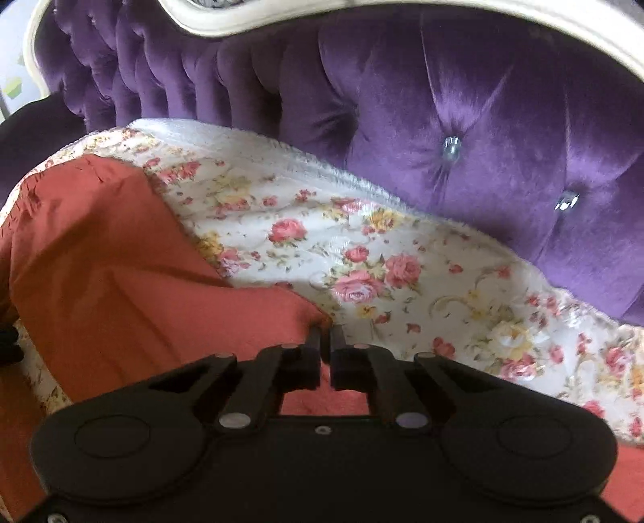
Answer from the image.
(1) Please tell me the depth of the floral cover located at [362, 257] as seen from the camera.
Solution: Depth: 214 millimetres.
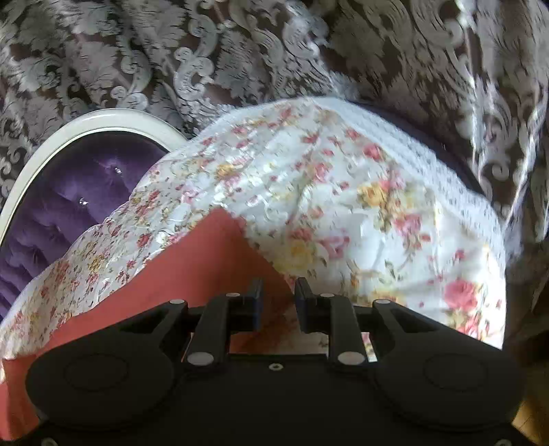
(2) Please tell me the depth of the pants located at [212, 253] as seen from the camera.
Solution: Depth: 240 millimetres.
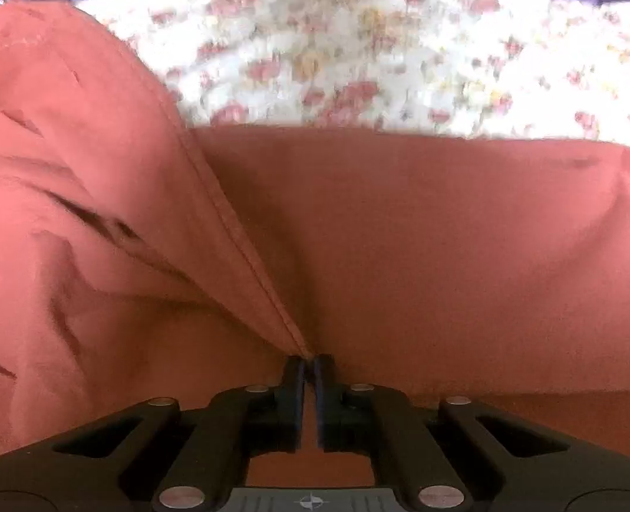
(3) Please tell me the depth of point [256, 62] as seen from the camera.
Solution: Depth: 312 millimetres.
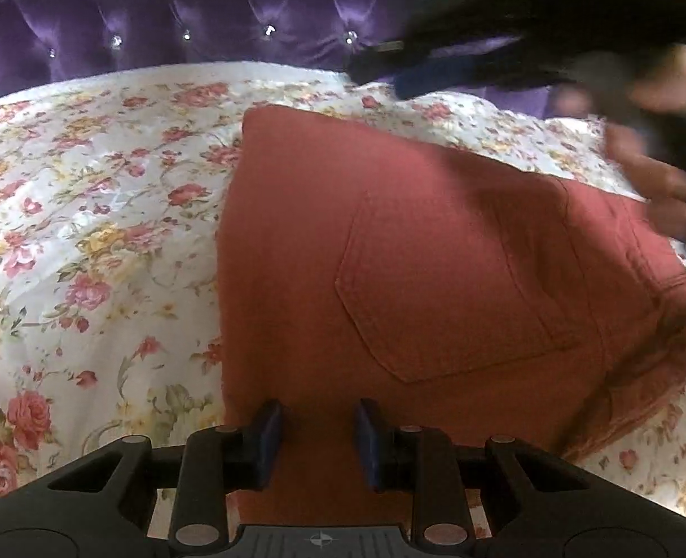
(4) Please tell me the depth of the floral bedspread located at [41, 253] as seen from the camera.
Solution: Depth: 211 millimetres.
